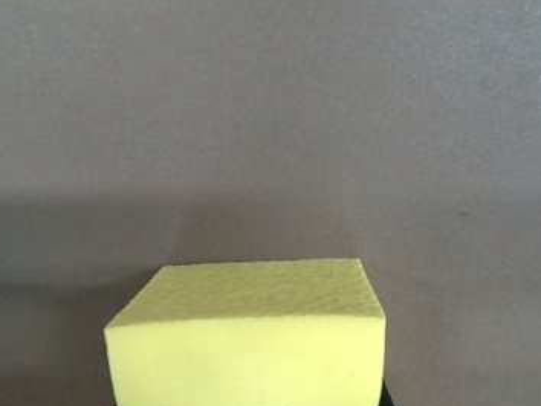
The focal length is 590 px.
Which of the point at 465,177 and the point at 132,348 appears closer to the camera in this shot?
the point at 132,348

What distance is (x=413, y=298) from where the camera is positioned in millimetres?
181

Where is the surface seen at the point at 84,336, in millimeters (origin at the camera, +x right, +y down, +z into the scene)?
(-58, 42, 188)

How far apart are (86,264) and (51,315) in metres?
0.020

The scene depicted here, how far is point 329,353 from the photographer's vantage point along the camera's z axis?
0.123 metres

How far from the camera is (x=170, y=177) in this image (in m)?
0.180

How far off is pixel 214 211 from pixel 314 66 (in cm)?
5.3

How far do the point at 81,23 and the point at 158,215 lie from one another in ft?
0.203

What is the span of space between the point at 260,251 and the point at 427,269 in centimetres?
5.1

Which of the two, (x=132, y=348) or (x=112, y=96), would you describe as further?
(x=112, y=96)

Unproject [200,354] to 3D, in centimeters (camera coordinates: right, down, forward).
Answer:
(-1.4, 3.1, 12.3)

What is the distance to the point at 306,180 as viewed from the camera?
17.8 cm

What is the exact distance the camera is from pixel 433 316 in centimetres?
18.2

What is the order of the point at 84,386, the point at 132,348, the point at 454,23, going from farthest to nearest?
the point at 84,386, the point at 454,23, the point at 132,348

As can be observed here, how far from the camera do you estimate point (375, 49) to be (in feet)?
0.566

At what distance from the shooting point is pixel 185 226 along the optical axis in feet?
0.595

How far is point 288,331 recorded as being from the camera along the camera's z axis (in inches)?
4.80

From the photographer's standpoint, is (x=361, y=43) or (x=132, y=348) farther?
(x=361, y=43)

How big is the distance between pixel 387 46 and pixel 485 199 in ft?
0.179

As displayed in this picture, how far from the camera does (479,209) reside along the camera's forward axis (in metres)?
0.177

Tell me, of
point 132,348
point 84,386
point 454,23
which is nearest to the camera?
point 132,348

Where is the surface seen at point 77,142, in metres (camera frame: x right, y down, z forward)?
(-0.058, -0.018, 0.181)

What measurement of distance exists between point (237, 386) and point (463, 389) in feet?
0.305
